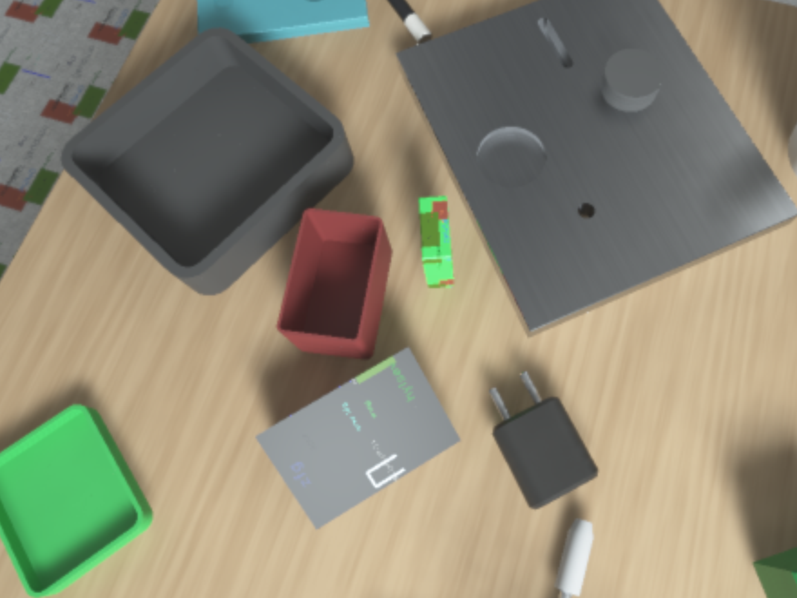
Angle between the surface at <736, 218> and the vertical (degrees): 90°
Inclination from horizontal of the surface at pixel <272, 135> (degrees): 0°
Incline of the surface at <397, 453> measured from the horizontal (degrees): 32°
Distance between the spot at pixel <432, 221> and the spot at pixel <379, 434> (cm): 11.5 cm
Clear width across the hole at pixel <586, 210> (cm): 1.0 cm
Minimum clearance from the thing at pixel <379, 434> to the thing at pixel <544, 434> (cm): 1.9 cm
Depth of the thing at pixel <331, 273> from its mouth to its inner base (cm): 4.1 cm
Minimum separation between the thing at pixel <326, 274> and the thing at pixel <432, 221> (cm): 2.0 cm
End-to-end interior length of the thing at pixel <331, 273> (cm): 6.7 cm
